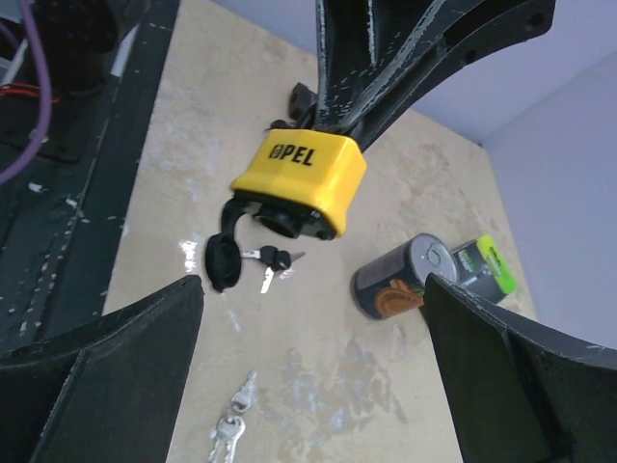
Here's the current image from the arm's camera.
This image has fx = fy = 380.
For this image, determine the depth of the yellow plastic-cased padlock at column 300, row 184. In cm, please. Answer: 13.9 centimetres
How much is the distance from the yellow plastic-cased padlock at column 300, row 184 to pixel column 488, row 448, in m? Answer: 0.098 metres
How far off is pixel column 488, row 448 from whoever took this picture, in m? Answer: 0.094 metres
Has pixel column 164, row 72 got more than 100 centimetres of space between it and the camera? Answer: no
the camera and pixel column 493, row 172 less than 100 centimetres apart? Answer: yes
